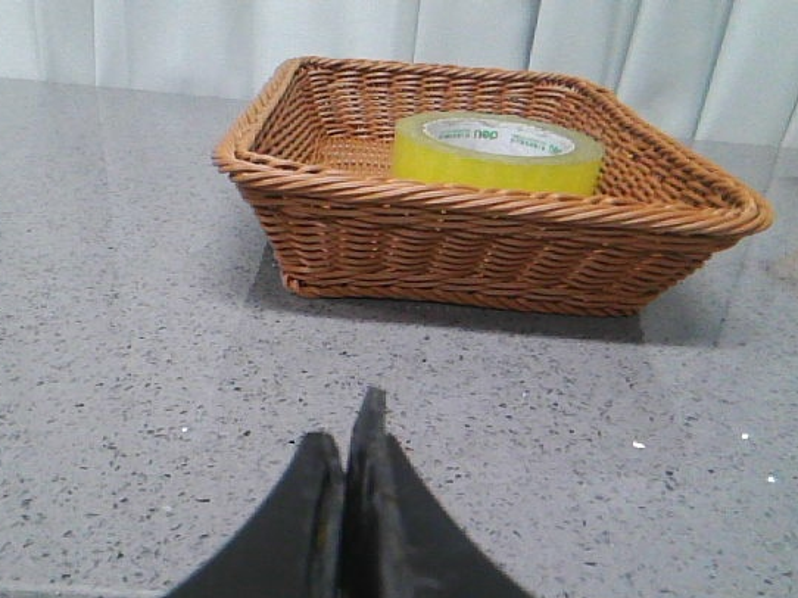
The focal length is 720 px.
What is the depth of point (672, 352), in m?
0.32
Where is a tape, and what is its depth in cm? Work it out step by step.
Location: (440, 155)
Opposite edges: (395, 141), (602, 162)
Size in the image = √((602 − 395)² + (162 − 141)²) = 208 px
Actual size ≈ 10.4 cm
Distance = focal length × actual size / size in the image = 720 × 10.4 / 208 = 36.0 cm
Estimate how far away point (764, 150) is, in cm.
73.7
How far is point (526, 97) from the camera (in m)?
0.58
